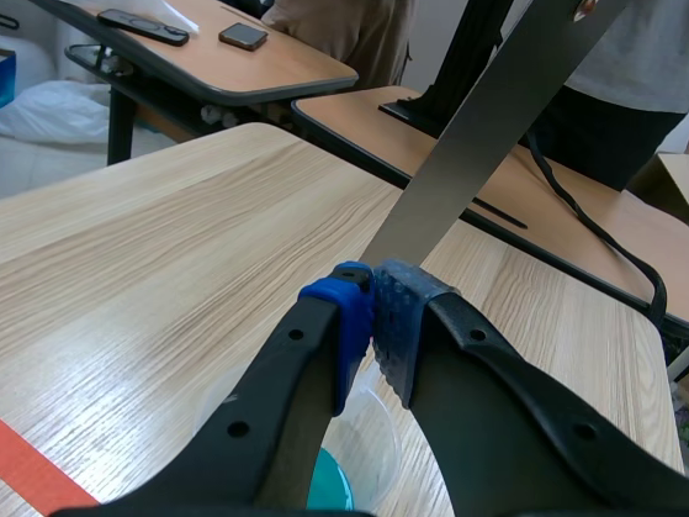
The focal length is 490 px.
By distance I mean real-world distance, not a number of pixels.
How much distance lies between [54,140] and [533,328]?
2.082 metres

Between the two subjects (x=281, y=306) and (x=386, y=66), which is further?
(x=386, y=66)

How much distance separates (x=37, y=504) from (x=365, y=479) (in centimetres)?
18.2

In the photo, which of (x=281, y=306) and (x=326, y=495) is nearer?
(x=326, y=495)

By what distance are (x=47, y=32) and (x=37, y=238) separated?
8.165 feet

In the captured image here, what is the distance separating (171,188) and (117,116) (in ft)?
3.832

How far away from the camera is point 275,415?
0.069m

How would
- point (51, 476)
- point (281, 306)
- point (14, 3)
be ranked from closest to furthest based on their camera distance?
point (51, 476) < point (281, 306) < point (14, 3)

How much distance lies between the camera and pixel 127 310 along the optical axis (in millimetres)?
358

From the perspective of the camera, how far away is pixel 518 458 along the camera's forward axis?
2.76 inches

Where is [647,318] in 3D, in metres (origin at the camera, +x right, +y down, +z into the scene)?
(0.376, 0.075, 0.601)

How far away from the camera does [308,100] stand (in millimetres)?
856

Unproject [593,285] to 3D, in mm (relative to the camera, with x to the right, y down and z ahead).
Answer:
(328, 36, 640)

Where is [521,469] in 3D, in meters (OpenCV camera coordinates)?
(0.026, 0.030, 0.069)

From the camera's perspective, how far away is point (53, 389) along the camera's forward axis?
0.290 metres

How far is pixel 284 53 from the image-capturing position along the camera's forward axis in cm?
108.4

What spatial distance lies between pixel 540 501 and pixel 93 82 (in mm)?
2530

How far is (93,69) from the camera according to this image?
1.158 m

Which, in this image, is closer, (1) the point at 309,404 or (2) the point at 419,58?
(1) the point at 309,404

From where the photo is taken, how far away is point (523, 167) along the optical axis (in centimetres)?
93.2

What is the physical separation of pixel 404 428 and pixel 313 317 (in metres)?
0.282

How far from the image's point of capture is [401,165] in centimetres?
74.2

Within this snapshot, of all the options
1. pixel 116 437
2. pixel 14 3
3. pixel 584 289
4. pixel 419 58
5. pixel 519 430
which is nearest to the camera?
pixel 519 430
